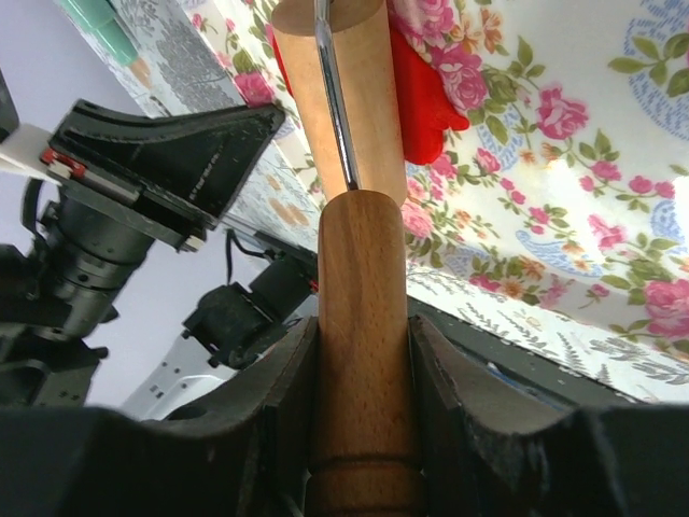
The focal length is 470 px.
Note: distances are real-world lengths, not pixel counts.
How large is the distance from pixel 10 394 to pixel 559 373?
35.8 centimetres

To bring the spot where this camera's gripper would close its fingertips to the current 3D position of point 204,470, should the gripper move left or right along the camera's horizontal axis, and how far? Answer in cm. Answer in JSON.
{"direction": "left", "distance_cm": 2.3}

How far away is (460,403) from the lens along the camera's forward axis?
7.6 cm

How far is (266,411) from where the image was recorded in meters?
0.076

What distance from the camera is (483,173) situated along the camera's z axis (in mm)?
201

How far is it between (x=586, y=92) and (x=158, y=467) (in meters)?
0.148

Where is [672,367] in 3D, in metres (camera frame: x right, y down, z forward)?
(0.153, 0.051, 0.206)

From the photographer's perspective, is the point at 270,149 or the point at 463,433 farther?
the point at 270,149

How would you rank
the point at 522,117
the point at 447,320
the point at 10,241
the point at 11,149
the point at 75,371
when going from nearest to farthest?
the point at 522,117, the point at 11,149, the point at 75,371, the point at 447,320, the point at 10,241

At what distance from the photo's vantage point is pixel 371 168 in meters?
0.197

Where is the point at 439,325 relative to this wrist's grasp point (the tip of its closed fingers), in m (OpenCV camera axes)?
(0.074, 0.037, 0.241)

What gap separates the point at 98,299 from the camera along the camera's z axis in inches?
12.38

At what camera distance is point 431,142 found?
8.11 inches

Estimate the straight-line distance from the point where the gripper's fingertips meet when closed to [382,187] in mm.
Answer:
76

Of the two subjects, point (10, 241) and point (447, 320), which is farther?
point (10, 241)

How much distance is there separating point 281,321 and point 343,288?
436 mm

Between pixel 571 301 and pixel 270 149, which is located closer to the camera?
pixel 571 301

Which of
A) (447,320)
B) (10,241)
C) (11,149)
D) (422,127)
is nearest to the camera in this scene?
(422,127)

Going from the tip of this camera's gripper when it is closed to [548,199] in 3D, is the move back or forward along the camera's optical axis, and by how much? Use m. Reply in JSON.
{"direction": "forward", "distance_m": 0.034}

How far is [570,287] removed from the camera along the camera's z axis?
0.701 ft

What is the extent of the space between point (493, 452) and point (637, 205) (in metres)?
0.136

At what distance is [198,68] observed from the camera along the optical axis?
1.207 feet

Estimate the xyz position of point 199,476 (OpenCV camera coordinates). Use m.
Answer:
(-0.016, 0.024, 0.052)

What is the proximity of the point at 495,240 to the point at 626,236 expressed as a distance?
0.234ft

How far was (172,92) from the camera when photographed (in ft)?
1.539

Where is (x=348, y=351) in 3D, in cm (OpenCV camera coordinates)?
(0.1, 2.4, 11.8)

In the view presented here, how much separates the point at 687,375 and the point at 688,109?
0.460ft
